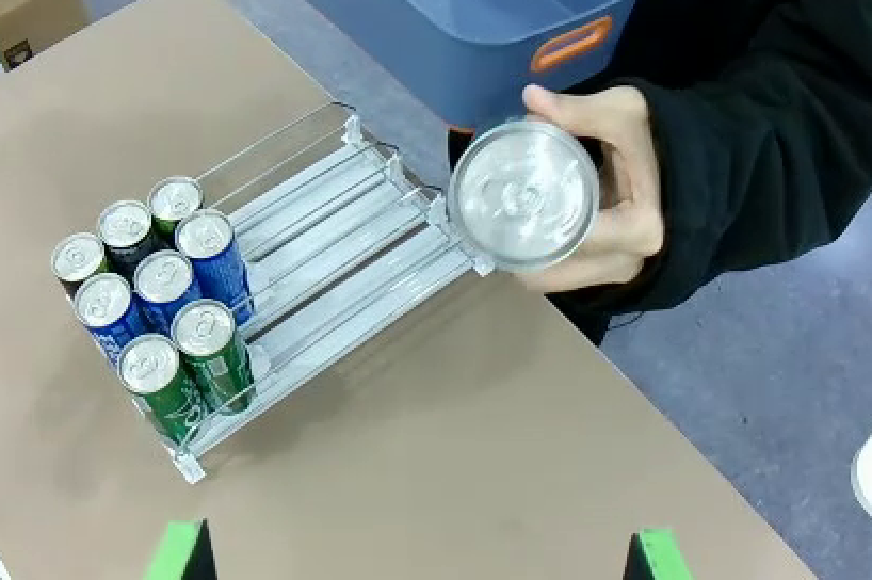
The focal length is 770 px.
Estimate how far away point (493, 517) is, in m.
0.676
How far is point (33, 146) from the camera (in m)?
0.875
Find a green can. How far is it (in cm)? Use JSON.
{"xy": [205, 333], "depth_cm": 60.0}
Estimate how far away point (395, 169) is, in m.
0.837
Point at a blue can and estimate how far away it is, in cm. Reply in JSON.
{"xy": [105, 310], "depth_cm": 60.7}
